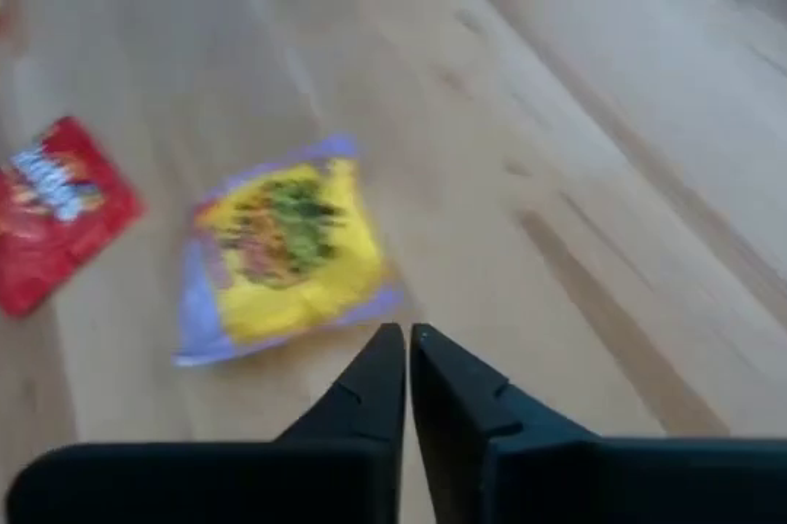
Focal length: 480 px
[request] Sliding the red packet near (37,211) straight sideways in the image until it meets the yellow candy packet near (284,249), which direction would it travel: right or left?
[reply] Right
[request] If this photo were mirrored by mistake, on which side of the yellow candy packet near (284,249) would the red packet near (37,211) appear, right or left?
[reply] Right
